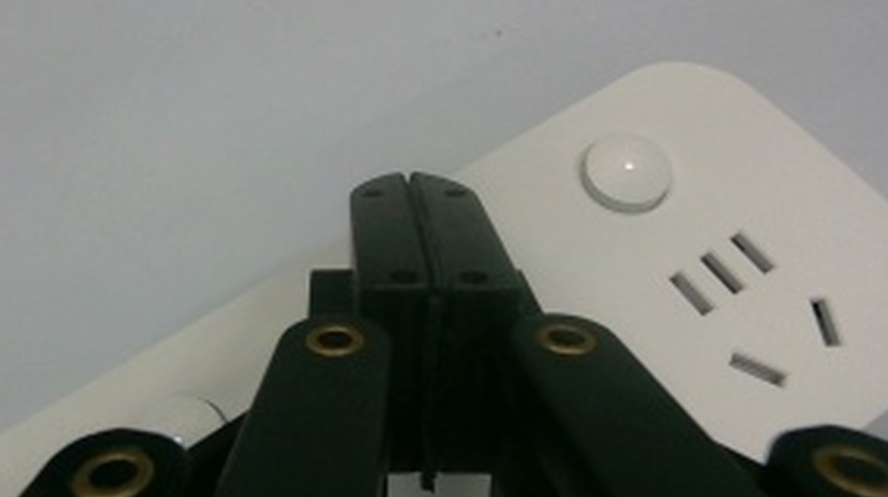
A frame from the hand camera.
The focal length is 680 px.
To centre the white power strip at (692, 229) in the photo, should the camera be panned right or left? right
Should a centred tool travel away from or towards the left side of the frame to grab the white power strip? away from
